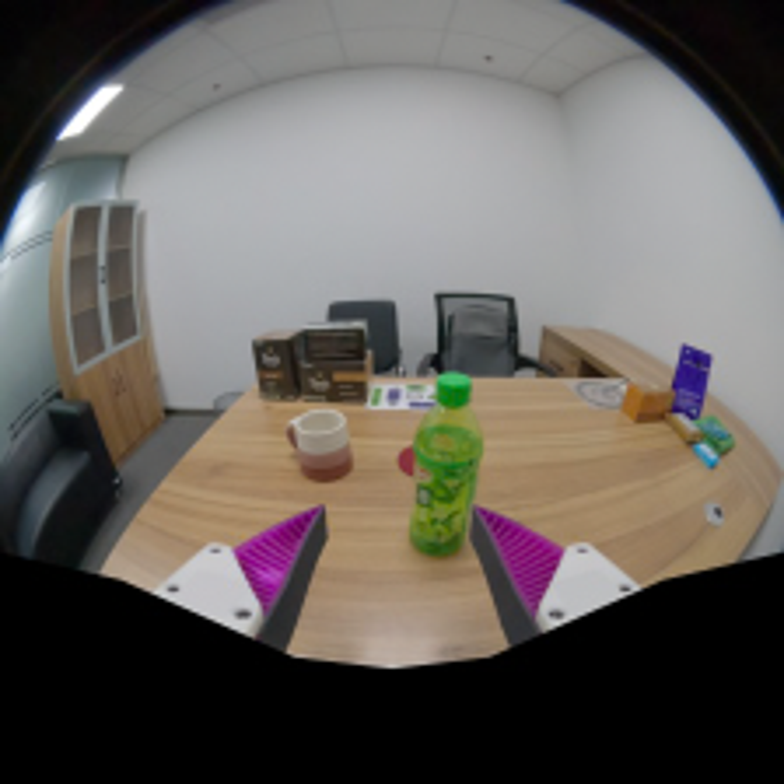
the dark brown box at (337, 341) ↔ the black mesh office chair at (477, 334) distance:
92.5 centimeters
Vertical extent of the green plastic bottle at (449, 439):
20.2 centimeters
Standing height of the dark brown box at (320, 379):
8.2 centimeters
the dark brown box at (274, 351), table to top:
15.1 centimeters
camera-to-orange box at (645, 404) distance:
51.2 centimeters
